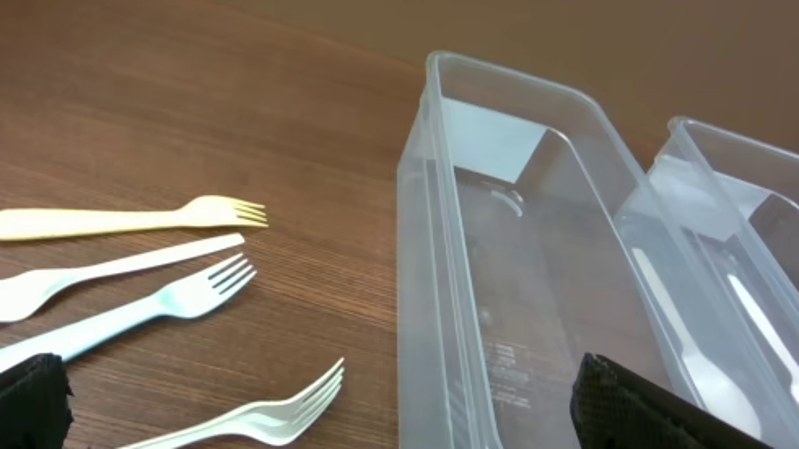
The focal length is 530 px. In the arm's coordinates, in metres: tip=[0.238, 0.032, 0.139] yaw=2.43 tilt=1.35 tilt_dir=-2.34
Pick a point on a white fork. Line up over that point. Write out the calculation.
White fork: pixel (189, 296)
Spot straight below the gripper: below the picture
Offset right in the picture: about -0.036 m
Offset up in the picture: about 0.133 m
Picture right, in the arm's axes = (cos(yaw), sin(yaw)) = (cos(2.43), sin(2.43)) = (-0.757, 0.653)
Picture up, in the arm's axes = (-sin(yaw), cos(yaw)) = (-0.653, -0.757)
Move = offset right * picture right + offset up * picture up = -0.036 * (-0.757, 0.653) + 0.133 * (-0.653, -0.757) = (-0.060, -0.124) m
Goal = tip + move = (0.238, 0.032) + (-0.060, -0.124) = (0.178, -0.092) m
Distance to move = sqrt((-0.060)^2 + (-0.124)^2) = 0.138 m
Already lined up (within 0.02 m)? 0.138 >= 0.02, so no
